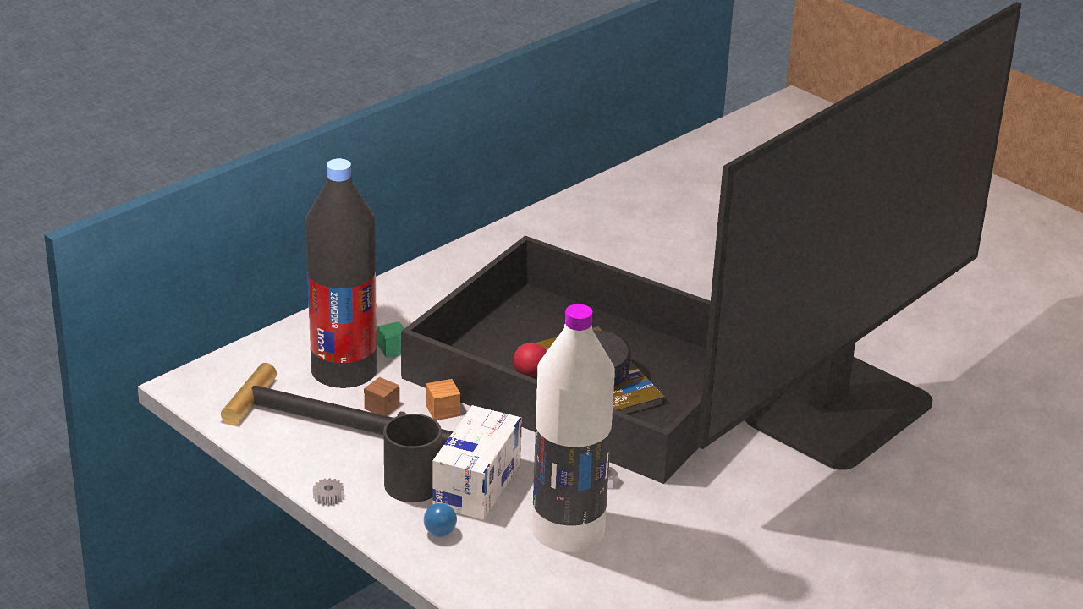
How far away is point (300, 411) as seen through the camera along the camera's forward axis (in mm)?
2574

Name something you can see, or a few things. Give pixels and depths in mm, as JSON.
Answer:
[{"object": "block", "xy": [382, 397], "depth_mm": 2577}, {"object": "bottle", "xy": [341, 282], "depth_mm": 2556}]

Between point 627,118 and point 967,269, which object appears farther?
point 627,118

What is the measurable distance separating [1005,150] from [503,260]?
2.904ft

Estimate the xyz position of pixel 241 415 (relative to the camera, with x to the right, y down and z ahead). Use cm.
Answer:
(-38.2, 14.2, 256.2)

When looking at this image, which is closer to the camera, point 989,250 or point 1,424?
point 989,250

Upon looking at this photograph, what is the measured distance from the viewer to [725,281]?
2264mm

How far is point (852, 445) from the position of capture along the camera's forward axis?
2557mm

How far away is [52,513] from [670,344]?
136.8 cm

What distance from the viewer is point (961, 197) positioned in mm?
2655

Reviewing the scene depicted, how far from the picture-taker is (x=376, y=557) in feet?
7.735

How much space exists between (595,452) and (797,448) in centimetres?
36.2

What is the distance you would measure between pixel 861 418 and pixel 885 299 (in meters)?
0.157

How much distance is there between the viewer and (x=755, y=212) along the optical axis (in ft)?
7.397

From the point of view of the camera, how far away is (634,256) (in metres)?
2.948

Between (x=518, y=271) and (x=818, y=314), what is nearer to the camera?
(x=818, y=314)

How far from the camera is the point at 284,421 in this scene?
101.50 inches

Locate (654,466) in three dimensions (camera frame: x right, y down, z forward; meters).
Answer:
(0.140, 0.201, 2.488)
